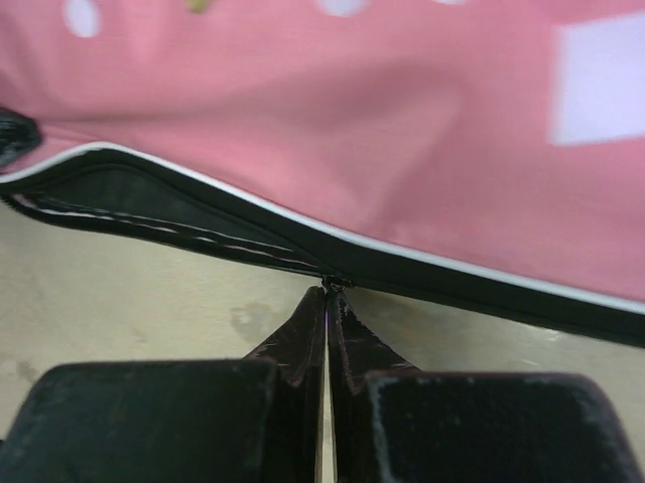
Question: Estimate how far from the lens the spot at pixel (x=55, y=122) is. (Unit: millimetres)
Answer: Maybe 143 millimetres.

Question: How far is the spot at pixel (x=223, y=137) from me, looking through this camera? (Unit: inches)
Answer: I'd estimate 5.2 inches.

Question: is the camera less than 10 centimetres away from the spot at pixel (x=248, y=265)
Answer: no

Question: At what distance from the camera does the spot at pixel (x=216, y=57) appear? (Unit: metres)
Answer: Around 0.118 metres.

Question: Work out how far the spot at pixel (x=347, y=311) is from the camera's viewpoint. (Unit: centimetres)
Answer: It's about 11.4 centimetres away.

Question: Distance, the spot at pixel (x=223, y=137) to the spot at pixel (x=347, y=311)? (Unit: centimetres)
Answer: Around 7.1 centimetres, point to point.

